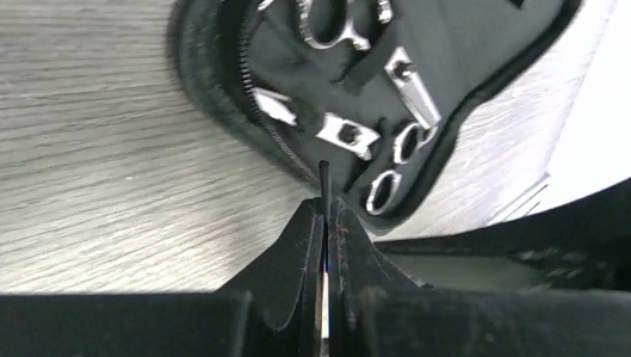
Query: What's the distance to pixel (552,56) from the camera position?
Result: 472 mm.
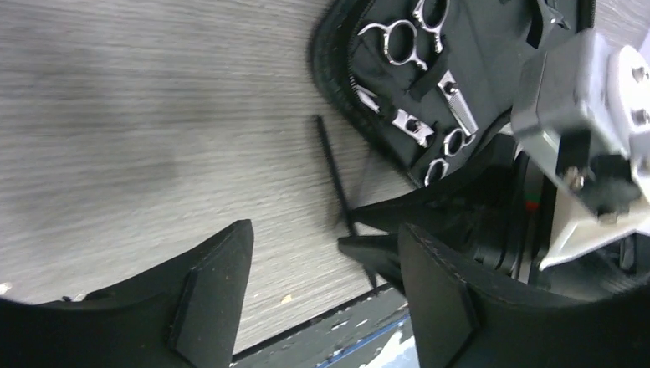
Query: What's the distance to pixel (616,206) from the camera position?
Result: 114 mm.
